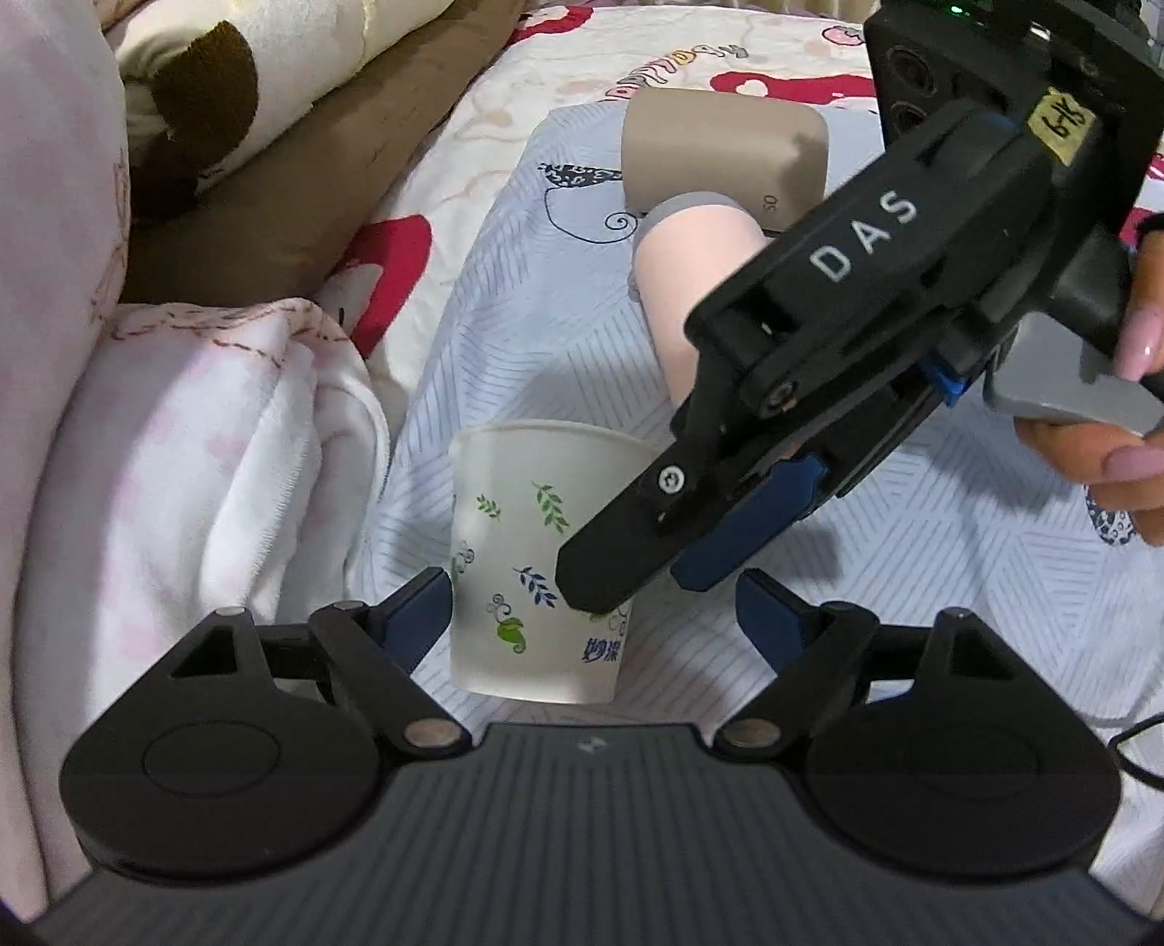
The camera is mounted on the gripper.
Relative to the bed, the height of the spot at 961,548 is 0 mm.
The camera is 197 mm above the bed.
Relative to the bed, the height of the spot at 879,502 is 0 mm.
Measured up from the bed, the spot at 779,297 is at 143 mm.
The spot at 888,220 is 152 mm above the bed.
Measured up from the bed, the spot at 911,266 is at 150 mm.
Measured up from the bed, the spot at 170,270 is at 74 mm.
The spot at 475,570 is 54 mm above the bed.
